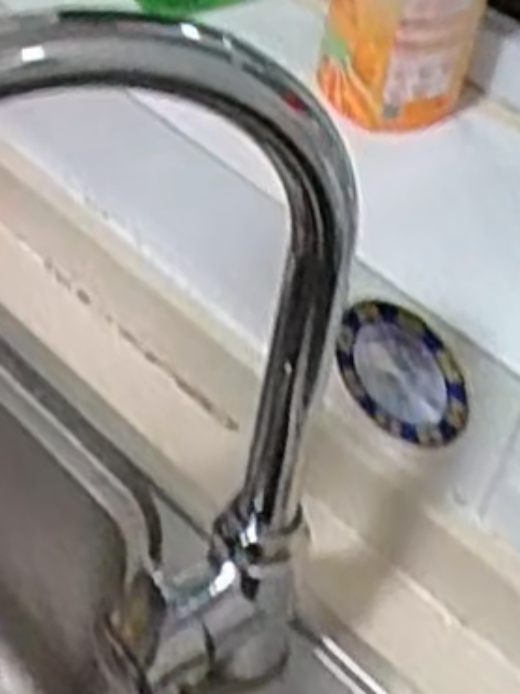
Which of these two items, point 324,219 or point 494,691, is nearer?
point 324,219

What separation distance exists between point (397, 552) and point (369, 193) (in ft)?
0.56

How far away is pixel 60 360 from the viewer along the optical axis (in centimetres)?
72.4

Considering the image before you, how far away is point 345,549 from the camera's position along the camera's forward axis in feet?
2.22

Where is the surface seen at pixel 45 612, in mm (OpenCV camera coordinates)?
(-127, 156, 798)

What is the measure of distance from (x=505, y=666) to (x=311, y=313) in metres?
0.25

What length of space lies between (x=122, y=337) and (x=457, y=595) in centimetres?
22.3

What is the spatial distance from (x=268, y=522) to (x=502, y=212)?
0.20 m

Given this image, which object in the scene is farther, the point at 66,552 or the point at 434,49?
the point at 66,552

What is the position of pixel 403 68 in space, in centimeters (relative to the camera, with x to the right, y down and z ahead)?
(7.1, -13.7, 64.6)

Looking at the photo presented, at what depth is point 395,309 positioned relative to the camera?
606 mm

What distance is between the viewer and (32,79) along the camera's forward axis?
361 mm

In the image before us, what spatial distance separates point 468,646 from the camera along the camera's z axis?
64.6 cm

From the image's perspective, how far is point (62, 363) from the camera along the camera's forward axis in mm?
725

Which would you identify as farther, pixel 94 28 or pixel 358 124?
pixel 358 124

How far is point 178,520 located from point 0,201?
0.759 ft

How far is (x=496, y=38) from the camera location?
68.1 cm

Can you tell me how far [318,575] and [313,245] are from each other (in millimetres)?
250

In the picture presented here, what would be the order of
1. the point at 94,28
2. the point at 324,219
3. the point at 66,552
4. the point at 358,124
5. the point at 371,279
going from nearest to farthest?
1. the point at 94,28
2. the point at 324,219
3. the point at 371,279
4. the point at 358,124
5. the point at 66,552

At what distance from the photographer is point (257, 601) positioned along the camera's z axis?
57.1cm

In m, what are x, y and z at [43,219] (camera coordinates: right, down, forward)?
(-0.125, -0.073, 0.754)

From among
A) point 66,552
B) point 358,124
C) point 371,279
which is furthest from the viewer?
point 66,552

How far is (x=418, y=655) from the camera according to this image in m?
0.65
